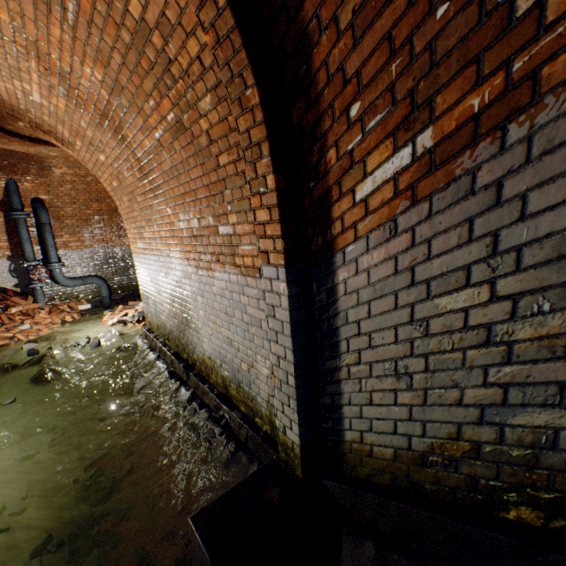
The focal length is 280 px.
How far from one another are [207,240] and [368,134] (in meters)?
2.03

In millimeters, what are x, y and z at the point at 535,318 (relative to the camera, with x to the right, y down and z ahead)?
(912, 129, 1022)

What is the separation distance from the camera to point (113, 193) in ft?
17.7

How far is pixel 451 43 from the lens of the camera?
40.4 inches

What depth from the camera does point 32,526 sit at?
9.04 feet

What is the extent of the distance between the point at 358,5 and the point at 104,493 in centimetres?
432

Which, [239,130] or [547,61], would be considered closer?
[547,61]

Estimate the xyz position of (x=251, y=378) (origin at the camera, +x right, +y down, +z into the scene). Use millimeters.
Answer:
(-314, 951, 2832)

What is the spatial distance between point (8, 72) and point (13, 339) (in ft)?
19.0

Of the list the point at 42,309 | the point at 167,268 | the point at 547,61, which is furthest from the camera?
the point at 42,309

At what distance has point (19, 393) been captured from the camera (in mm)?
4465

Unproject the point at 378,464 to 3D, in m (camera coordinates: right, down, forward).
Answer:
(0.59, 1.12, 1.75)

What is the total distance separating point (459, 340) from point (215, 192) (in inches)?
85.5

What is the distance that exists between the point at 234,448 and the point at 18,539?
2.11 metres

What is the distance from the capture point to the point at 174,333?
4680 mm

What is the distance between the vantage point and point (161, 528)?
8.19 feet

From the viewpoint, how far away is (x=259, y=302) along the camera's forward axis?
95.7 inches

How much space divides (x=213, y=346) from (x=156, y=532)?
1.74 m

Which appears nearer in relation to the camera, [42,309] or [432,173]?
[432,173]

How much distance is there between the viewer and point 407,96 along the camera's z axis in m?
1.18

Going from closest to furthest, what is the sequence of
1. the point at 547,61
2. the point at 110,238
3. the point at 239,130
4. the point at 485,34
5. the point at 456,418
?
the point at 547,61
the point at 485,34
the point at 456,418
the point at 239,130
the point at 110,238

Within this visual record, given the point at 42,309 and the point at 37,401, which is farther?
the point at 42,309

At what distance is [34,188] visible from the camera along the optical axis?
7770mm
